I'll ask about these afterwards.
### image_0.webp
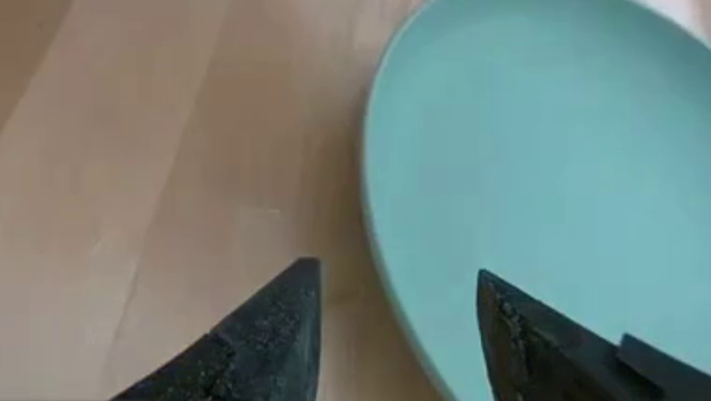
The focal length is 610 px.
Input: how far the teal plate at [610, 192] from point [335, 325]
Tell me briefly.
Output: About 4.5in.
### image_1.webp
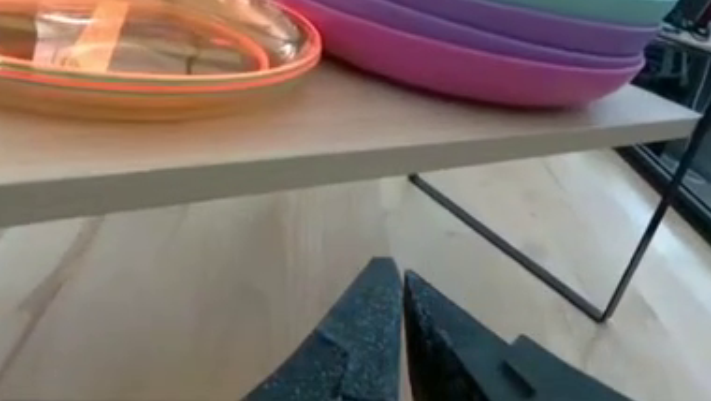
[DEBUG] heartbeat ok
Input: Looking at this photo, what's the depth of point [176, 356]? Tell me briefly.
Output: 11.5in or so.
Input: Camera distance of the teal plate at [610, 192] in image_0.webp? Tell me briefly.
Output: It's about 8.7in away.
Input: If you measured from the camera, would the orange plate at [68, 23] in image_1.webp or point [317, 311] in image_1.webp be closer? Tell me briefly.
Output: Looks like the orange plate at [68, 23] in image_1.webp.
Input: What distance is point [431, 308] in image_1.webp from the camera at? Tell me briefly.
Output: Somewhere near 3.4in.
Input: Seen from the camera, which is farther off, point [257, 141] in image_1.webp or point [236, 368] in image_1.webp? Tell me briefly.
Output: Point [236, 368] in image_1.webp is further.
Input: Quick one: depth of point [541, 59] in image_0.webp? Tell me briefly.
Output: Approximately 9.1in.
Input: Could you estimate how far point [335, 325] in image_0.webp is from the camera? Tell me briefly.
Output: I'd estimate 6.7in.
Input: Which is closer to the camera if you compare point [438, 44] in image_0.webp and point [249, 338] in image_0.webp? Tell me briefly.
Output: That would be point [249, 338] in image_0.webp.
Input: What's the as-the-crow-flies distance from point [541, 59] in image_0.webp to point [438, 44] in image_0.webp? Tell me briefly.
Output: Best guess: 1.9in.
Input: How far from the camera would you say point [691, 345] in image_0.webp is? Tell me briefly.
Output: Around 7.9in.
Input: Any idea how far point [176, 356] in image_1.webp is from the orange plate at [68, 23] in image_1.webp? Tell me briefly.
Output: 6.3in or so.
